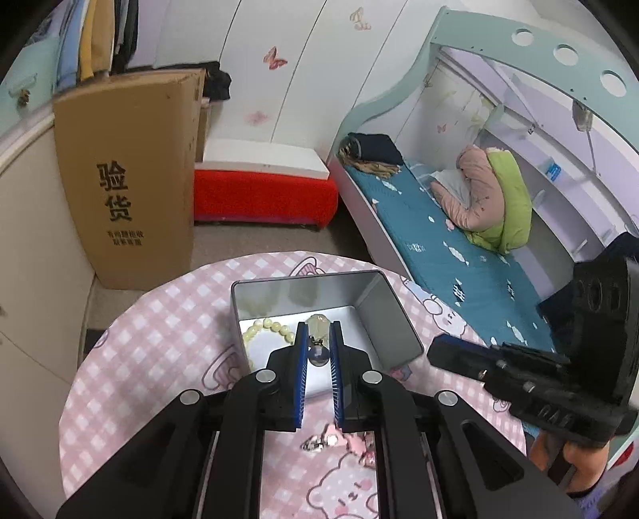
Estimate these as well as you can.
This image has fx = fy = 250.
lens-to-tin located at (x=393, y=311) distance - 0.23 m
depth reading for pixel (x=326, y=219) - 1.43 m
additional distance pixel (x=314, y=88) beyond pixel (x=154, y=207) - 0.46 m
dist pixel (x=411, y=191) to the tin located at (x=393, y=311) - 1.32 m
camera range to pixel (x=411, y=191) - 1.36 m
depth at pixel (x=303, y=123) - 1.26 m
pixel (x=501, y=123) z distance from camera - 1.35 m
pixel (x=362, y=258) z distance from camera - 1.48 m
